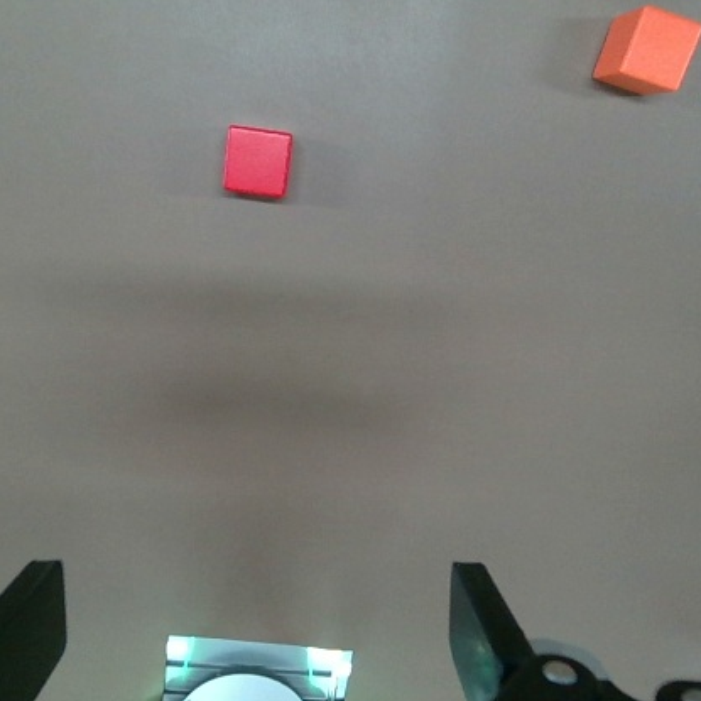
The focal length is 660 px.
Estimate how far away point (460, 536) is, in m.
0.659
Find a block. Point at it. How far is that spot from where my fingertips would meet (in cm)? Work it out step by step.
Where the fingertips would meet: at (259, 577), depth ≈ 16.4 cm
Block: at (651, 44), depth ≈ 48.6 cm
Ahead = object depth - fingertip depth = 48.6 - 16.4 = 32.2 cm
Right of the fingertips ≈ 27.3 cm
Down from the fingertips ≈ -27.6 cm
Straight-line distance = sqrt(ahead^2 + right^2 + down^2) = sqrt(32.2^2 + 27.3^2 + (-27.6)^2) = 50.4 cm
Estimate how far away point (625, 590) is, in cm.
68.3
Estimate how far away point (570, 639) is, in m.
0.700
